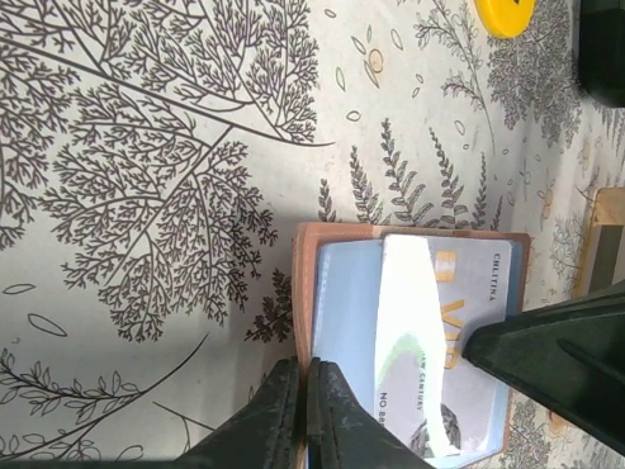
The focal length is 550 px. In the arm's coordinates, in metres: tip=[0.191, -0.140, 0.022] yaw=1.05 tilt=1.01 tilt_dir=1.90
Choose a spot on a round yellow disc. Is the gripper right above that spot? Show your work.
Round yellow disc: at (503, 25)
Where the gripper would land: (264, 360)
Offset right in the picture ~ 0.132 m
Offset up in the picture ~ 0.120 m
Picture right, in the arm's axes = (cos(yaw), sin(yaw)) = (cos(1.05), sin(1.05)) = (0.498, 0.867)
Picture up, in the arm's axes = (-sin(yaw), cos(yaw)) = (-0.867, 0.498)
Move = offset right * picture right + offset up * picture up = 0.132 * (0.498, 0.867) + 0.120 * (-0.867, 0.498) = (-0.038, 0.174) m
Goal = tip + move = (0.191, -0.140) + (-0.038, 0.174) = (0.153, 0.034) m
Distance to move = sqrt((-0.038)**2 + 0.174**2) = 0.178 m
Lined up (within 0.02 m)? 0.178 >= 0.02, so no
